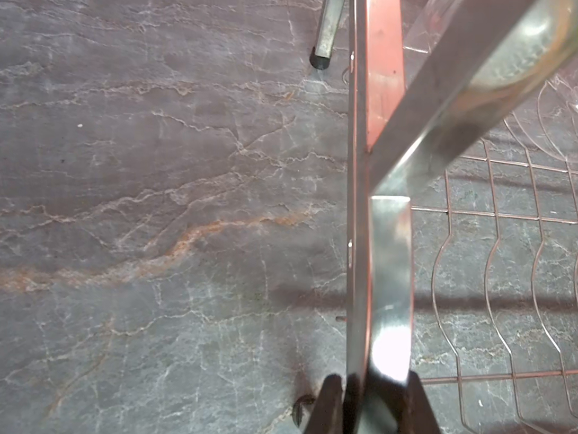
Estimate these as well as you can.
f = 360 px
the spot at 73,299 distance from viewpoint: 22 centimeters
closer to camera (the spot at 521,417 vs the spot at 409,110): the spot at 409,110
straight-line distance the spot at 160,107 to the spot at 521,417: 31 centimeters
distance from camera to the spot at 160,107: 25 centimeters
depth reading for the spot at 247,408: 21 centimeters
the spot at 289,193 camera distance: 25 centimeters
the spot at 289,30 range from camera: 28 centimeters
